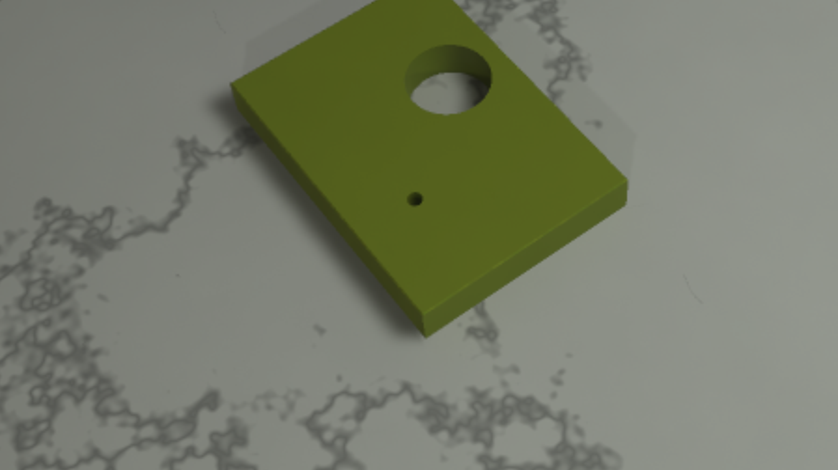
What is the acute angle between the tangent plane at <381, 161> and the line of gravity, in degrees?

90

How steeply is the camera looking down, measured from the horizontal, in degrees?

58

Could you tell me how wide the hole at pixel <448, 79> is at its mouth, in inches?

1.1

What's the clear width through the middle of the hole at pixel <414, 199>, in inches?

0.2

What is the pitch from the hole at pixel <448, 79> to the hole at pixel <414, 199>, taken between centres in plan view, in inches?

1.9

